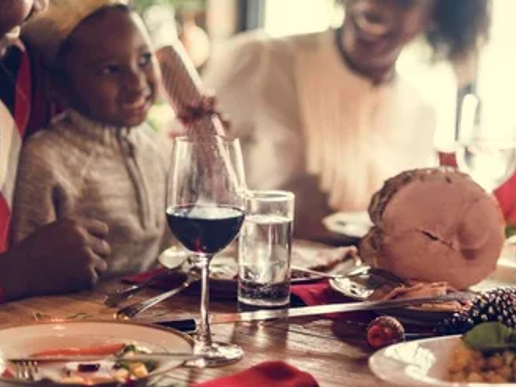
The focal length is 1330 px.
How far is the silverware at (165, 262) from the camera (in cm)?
179.6
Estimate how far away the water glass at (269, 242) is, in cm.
170.4
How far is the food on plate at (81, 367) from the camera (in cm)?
132.0
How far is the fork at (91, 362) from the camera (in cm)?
131.0
